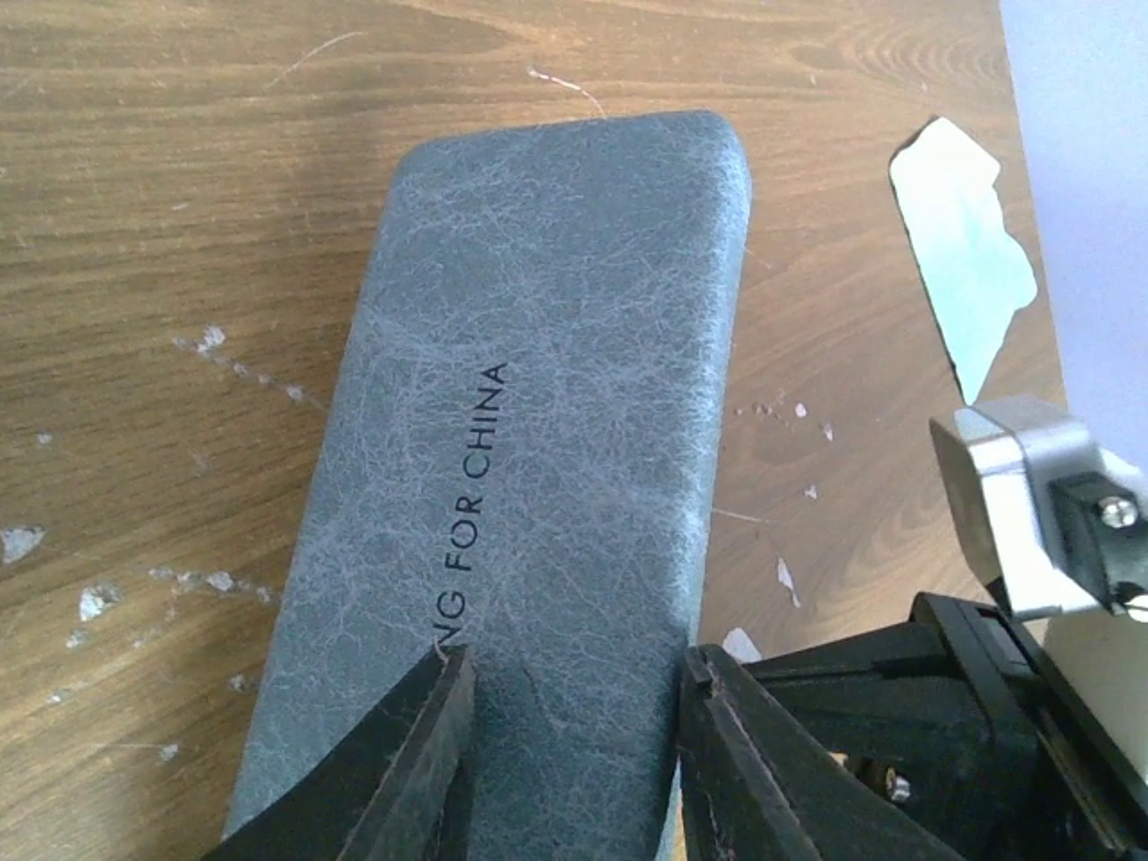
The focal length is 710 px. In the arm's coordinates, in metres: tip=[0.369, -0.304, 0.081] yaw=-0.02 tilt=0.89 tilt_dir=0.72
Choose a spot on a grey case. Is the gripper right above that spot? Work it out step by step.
Grey case: at (512, 488)
Spot straight below the gripper: (576, 690)
Offset right in the image ≈ -0.004 m
Offset up in the image ≈ 0.028 m
Image right, in the arm's axes = (cos(yaw), sin(yaw)) = (cos(-0.02), sin(-0.02)) = (1.000, -0.020)
Image up, in the arm's axes = (-sin(yaw), cos(yaw)) = (0.020, 1.000)
Move = offset right · image right + offset up · image up = -0.004 · (1.000, -0.020) + 0.028 · (0.020, 1.000) = (-0.003, 0.028) m
Goal = tip + move = (0.369, -0.304) + (-0.003, 0.028) = (0.366, -0.276) m
Distance to move = √((-0.003)² + 0.028²) = 0.028 m
Lined up (within 0.02 m)? 0.028 ≥ 0.02, so no
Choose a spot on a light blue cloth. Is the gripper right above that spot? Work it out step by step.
Light blue cloth: at (974, 268)
Spot straight below the gripper: (576, 690)
Offset right in the image ≈ 0.358 m
Offset up in the image ≈ 0.156 m
Image right, in the arm's axes = (cos(yaw), sin(yaw)) = (cos(-0.02), sin(-0.02)) = (1.000, -0.020)
Image up, in the arm's axes = (-sin(yaw), cos(yaw)) = (0.020, 1.000)
Move = offset right · image right + offset up · image up = 0.358 · (1.000, -0.020) + 0.156 · (0.020, 1.000) = (0.361, 0.149) m
Goal = tip + move = (0.369, -0.304) + (0.361, 0.149) = (0.730, -0.155) m
Distance to move = √(0.361² + 0.149²) = 0.391 m
Lined up (within 0.02 m)? 0.391 ≥ 0.02, so no
